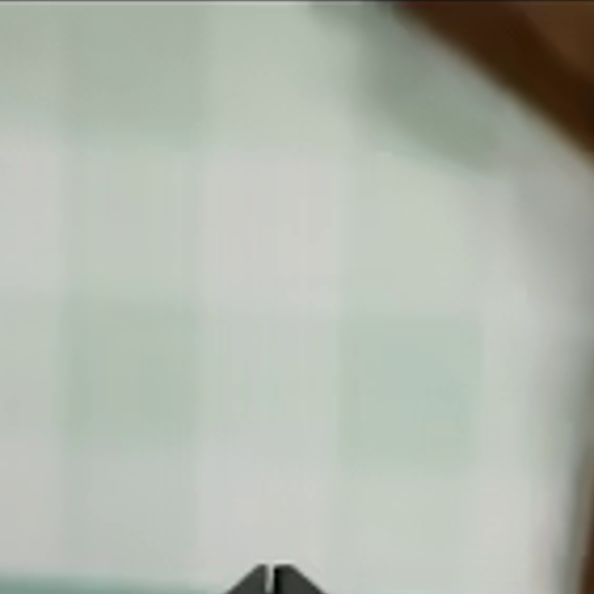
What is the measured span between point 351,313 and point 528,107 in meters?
0.07

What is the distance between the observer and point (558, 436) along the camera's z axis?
0.28 m

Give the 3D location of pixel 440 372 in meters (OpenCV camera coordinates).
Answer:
(0.041, 0.022, 0.277)

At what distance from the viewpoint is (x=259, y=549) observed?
28.1cm

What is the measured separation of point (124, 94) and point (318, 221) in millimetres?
65

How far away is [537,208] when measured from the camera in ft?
0.90

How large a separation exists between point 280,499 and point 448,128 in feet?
0.38

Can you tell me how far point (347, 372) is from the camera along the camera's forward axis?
0.914ft

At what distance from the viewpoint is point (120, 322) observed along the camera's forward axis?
0.28 meters

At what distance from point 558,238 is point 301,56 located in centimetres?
8.7

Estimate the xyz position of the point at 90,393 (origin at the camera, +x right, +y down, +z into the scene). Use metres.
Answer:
(-0.061, 0.029, 0.283)

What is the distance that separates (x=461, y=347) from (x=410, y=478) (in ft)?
0.13

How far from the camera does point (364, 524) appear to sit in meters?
0.28

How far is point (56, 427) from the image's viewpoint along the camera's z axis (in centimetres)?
28.4

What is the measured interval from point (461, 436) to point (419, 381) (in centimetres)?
2.0

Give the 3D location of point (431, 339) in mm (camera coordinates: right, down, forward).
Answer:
(38, 12, 277)

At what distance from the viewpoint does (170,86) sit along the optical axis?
277 millimetres

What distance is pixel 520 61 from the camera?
271 millimetres
